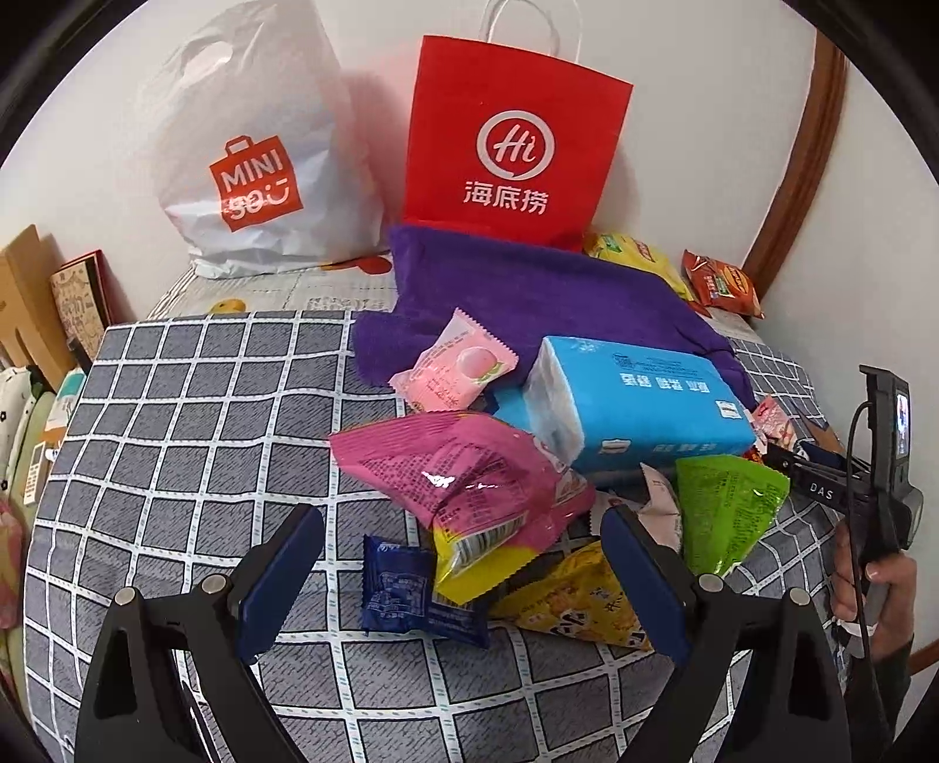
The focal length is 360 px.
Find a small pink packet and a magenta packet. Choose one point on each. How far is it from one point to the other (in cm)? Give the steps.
Small pink packet: pixel (458, 369), depth: about 21.0 cm
Magenta packet: pixel (463, 476), depth: about 14.4 cm
Offset across the image: about 5.0 cm
Depth offset = 21.0 - 14.4 = 6.6 cm
Total distance = sqrt(offset across the image^2 + depth offset^2) = sqrt(5.0^2 + 6.6^2) = 8.3 cm
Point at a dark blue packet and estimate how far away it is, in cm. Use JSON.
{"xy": [410, 587], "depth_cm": 14.3}
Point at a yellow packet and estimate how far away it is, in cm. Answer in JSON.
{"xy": [576, 593], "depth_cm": 12.7}
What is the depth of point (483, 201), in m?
0.359
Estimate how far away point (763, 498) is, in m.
0.134
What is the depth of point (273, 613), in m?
0.068
